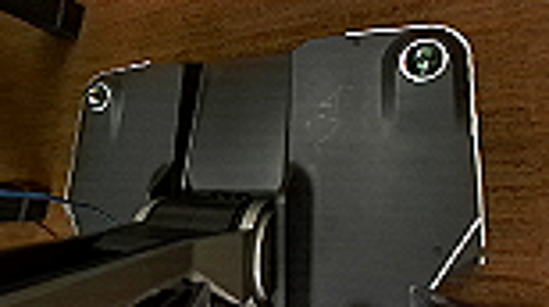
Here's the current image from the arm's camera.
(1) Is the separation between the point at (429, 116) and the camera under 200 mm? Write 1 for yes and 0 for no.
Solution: 0
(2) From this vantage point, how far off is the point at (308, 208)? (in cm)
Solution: approximately 41.9 cm
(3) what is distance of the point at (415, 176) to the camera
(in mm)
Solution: approximately 394 mm
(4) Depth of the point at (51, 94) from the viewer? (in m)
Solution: approximately 0.925 m
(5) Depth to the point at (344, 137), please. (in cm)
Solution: approximately 42.7 cm
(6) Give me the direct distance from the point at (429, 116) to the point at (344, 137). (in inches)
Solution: approximately 4.2 in
